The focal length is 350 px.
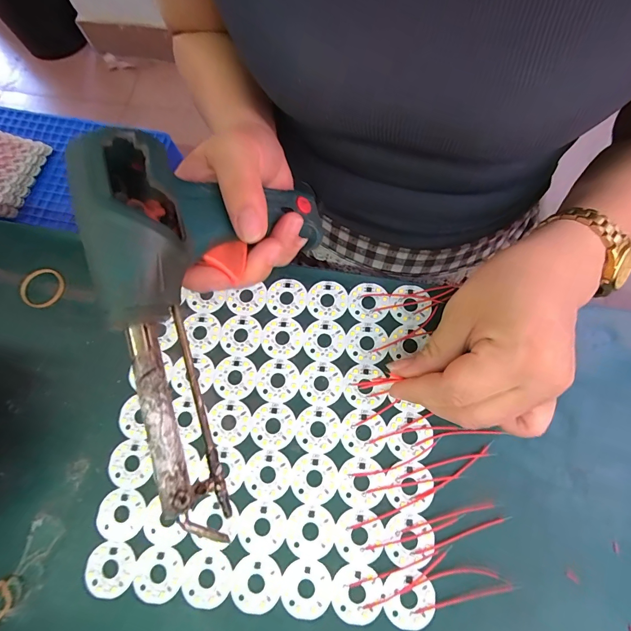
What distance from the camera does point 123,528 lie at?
0.230 m

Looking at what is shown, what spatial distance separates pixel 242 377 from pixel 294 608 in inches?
5.65

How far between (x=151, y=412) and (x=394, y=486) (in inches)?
6.19

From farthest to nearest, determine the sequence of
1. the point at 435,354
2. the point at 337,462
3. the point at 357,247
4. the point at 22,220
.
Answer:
the point at 22,220, the point at 357,247, the point at 337,462, the point at 435,354

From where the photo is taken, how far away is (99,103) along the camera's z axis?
1.346m

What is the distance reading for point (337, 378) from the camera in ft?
0.816

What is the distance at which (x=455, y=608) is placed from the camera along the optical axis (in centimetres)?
20.8

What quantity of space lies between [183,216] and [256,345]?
0.360ft

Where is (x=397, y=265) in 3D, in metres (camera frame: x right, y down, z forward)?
(0.081, -0.049, 0.348)

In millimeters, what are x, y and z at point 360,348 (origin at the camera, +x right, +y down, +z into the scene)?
(33, 24, 254)

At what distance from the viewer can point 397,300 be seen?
0.263 metres

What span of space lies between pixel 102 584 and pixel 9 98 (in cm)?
187.5

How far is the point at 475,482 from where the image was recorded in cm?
22.2

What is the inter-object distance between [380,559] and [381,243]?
250 mm

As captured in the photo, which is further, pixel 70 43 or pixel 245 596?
pixel 70 43

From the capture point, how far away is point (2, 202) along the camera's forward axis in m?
0.864

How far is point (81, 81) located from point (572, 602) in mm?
1942

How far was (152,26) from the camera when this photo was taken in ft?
4.201

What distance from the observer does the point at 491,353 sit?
165mm

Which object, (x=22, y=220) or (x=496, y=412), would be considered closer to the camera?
(x=496, y=412)

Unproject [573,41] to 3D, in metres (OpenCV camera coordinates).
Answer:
(0.125, -0.132, 0.168)

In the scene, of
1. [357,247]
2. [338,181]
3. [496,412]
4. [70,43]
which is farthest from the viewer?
[70,43]

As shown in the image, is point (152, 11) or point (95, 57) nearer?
point (152, 11)
